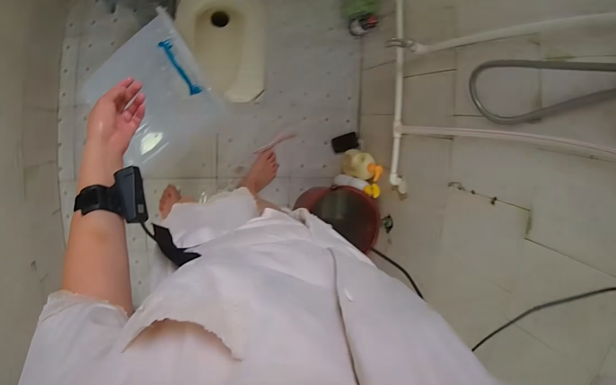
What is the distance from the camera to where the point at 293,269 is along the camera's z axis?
29.8cm

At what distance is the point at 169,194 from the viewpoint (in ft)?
4.115

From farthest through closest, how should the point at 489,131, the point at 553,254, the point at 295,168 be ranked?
the point at 295,168 → the point at 489,131 → the point at 553,254

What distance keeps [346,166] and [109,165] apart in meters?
1.067

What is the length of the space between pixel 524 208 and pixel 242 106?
105.8 centimetres

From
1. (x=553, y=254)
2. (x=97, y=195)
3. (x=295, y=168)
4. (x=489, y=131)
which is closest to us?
(x=97, y=195)

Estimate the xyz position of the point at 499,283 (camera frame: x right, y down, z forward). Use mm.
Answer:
(464, 216, 702)

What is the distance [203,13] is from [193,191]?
2.580ft

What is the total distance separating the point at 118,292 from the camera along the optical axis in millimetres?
334

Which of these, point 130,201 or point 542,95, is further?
point 542,95

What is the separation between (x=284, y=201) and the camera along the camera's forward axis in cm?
141.4

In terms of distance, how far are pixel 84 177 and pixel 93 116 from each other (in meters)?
0.091

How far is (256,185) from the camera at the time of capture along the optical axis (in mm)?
1360

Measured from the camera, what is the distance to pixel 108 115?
0.418 metres

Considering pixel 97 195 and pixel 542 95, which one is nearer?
pixel 97 195

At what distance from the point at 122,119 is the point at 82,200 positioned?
18.5 centimetres

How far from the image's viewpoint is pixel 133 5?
0.906 metres

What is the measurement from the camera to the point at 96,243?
0.331 meters

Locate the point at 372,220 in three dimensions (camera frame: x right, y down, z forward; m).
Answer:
(0.256, 0.110, 1.322)

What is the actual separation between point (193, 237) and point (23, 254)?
84.2 cm

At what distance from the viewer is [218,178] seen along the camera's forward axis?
1.320 meters

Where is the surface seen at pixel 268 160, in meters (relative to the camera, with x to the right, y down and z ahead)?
(-0.161, -0.129, 1.364)

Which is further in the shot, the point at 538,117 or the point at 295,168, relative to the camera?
the point at 295,168
